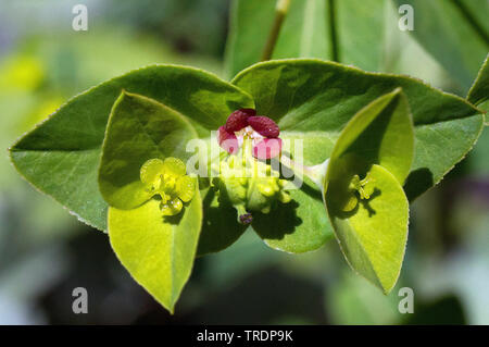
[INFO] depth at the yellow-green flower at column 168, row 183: 5.0 centimetres
